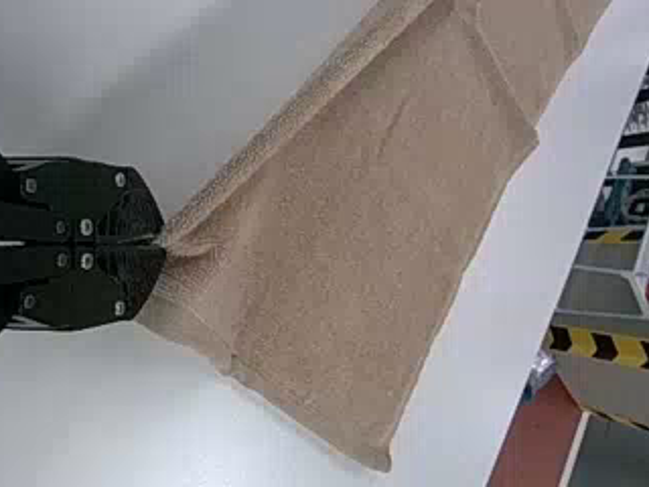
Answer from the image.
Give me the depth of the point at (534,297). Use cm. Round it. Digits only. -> 53
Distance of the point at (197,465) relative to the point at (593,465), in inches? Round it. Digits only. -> 131
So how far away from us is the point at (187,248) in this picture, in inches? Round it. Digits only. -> 10
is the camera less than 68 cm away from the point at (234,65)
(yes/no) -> yes
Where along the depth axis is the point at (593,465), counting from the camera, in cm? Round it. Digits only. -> 281
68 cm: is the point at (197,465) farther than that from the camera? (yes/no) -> no
